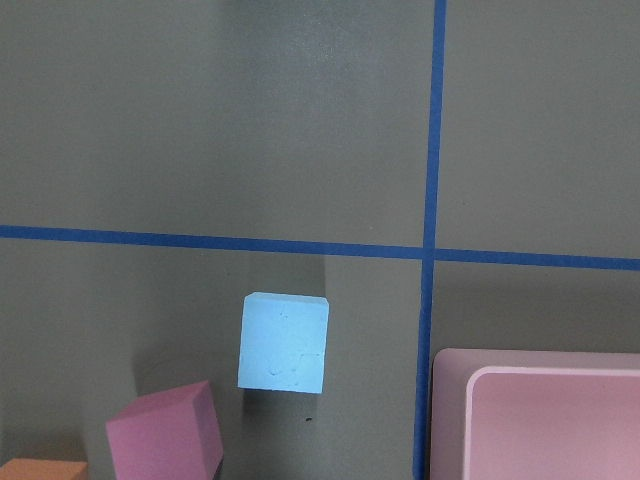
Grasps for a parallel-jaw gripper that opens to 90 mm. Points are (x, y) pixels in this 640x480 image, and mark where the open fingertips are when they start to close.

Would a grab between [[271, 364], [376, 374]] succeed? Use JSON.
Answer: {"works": false, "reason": "finger_hits_object"}

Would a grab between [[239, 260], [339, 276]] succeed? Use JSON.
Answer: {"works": false, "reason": "misses"}

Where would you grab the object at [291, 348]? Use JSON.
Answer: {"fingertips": [[231, 333], [336, 341]]}

